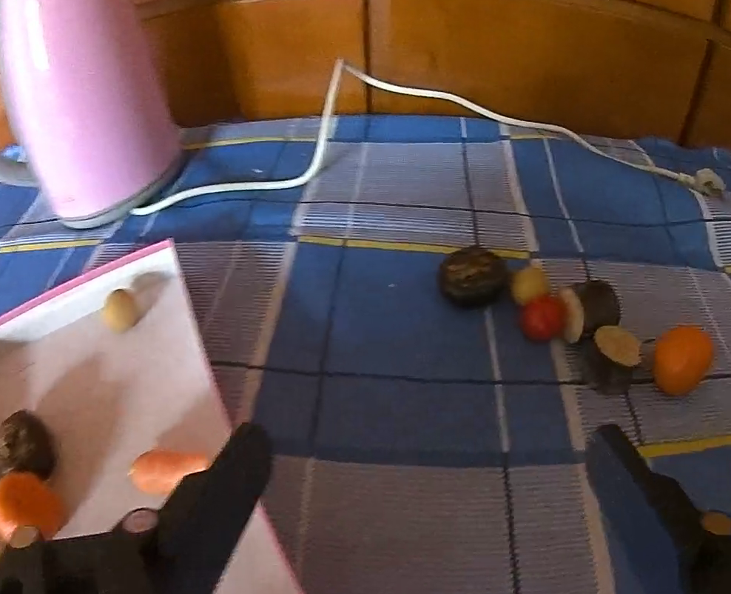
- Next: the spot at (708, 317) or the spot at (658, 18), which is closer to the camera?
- The spot at (708, 317) is in front.
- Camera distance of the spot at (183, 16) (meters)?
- That's 0.405 meters.
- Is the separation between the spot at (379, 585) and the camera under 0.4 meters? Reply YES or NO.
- YES
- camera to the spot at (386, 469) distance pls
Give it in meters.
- It's 0.201 meters away.
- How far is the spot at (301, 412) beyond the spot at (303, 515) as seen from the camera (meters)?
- Around 0.038 meters deeper.
